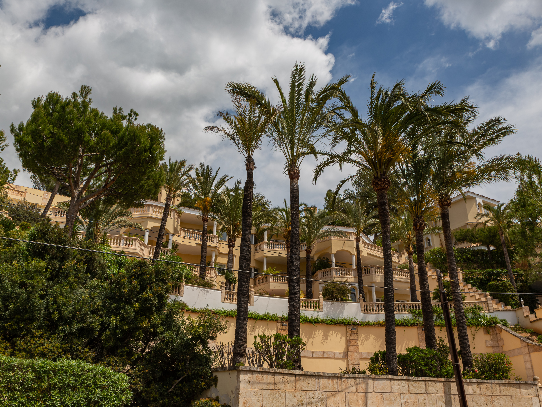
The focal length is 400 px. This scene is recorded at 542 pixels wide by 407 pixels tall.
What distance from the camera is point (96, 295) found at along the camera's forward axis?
13.8 meters

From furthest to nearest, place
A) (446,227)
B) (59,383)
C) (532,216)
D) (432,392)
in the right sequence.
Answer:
(446,227) → (532,216) → (432,392) → (59,383)

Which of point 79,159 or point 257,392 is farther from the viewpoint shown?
point 79,159

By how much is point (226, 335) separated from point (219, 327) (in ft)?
17.2

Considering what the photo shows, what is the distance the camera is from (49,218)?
62.1 ft

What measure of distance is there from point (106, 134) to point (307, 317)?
14.3m

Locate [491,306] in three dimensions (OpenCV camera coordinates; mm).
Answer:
(12769, 5946, 22968)

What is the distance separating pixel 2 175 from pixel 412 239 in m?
30.3

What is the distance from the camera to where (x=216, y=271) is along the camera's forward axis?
29.4m

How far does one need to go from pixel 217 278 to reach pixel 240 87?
16.0m

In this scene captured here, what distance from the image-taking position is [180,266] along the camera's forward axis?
23939mm

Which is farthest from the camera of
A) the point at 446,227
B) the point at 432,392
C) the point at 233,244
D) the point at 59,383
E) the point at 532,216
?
the point at 233,244

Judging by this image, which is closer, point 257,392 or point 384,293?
point 257,392

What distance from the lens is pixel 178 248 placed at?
34226 mm

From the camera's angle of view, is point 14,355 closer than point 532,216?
Yes

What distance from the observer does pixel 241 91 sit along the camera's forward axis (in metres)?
16.4

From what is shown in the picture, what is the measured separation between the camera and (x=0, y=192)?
2573cm

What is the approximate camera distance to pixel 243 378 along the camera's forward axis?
424 inches

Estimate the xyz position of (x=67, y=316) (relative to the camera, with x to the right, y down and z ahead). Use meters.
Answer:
(-6.54, 3.64, 12.92)

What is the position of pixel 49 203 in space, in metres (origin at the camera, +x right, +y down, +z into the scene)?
(-18.05, 0.00, 32.72)

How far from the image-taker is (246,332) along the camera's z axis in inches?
579

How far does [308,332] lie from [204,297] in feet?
19.2

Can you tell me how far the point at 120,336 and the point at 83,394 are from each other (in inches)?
104
